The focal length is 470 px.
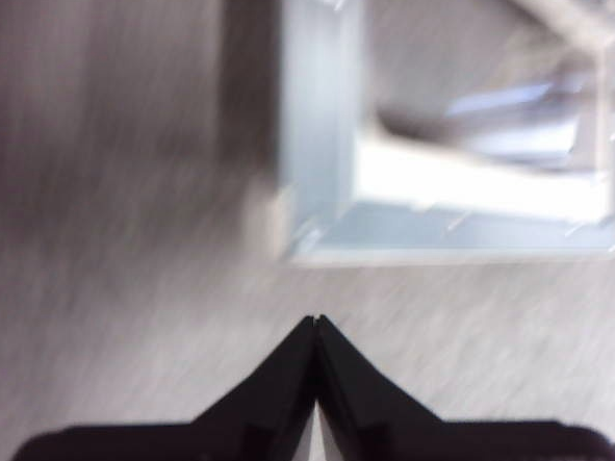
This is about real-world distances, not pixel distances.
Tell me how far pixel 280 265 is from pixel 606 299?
15.42 inches

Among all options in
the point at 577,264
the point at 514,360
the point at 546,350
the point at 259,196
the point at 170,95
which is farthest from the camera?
the point at 577,264

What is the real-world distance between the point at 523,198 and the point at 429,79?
0.251ft

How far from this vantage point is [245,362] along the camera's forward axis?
0.181m

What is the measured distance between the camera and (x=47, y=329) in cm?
13.6

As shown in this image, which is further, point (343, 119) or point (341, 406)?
point (343, 119)

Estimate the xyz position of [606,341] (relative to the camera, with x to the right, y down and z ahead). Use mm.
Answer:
(289, 108, 455)

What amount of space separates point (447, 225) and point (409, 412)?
11.8cm

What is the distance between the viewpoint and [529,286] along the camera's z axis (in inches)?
13.19

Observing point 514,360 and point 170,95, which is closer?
point 170,95

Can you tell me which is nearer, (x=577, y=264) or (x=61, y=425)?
(x=61, y=425)

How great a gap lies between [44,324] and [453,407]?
0.759ft

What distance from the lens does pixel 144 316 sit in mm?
154

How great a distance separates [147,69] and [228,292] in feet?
0.262

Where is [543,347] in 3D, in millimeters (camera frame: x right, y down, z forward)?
(181, 89, 360)

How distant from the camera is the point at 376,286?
227 mm

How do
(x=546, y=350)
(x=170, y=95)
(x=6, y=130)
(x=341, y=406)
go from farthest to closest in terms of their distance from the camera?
(x=546, y=350) > (x=170, y=95) > (x=6, y=130) > (x=341, y=406)

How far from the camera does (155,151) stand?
0.501ft

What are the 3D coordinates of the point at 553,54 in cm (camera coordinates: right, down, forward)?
(17.1, -12.3, 33.0)

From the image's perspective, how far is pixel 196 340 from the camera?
167 millimetres

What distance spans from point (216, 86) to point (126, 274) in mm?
70

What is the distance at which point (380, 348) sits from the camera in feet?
0.763

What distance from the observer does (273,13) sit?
17.8cm
